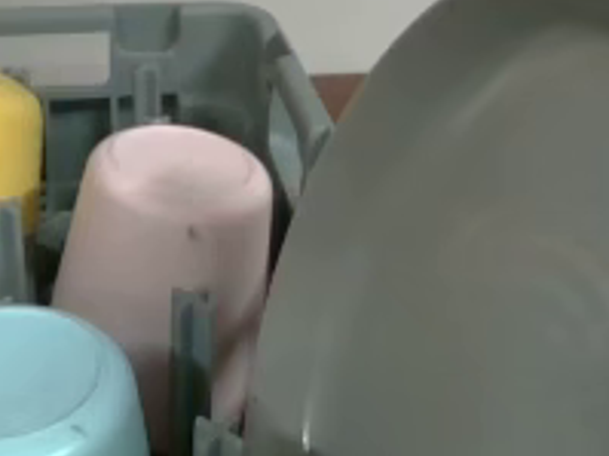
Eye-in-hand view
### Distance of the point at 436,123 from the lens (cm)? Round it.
roughly 23 cm

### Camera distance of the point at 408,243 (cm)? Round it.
roughly 25 cm

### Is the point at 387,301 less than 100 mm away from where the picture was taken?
no

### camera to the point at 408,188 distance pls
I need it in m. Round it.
roughly 0.25 m

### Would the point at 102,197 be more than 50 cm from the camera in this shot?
no

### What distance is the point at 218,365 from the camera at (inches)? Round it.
roughly 12 in

